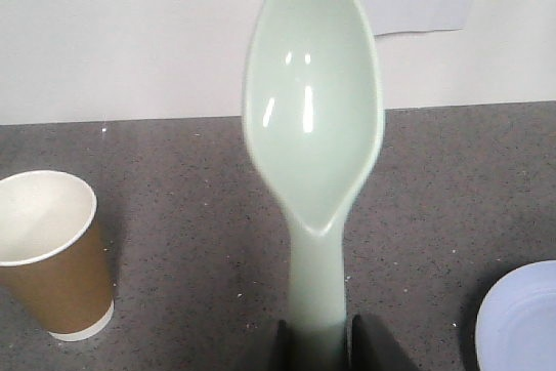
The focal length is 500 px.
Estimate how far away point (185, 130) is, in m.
0.64
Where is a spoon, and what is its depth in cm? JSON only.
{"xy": [312, 97], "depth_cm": 12.7}
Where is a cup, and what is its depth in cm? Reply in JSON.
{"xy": [53, 261], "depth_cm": 34.8}
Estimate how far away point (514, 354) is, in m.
0.46
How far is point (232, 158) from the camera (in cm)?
61.6
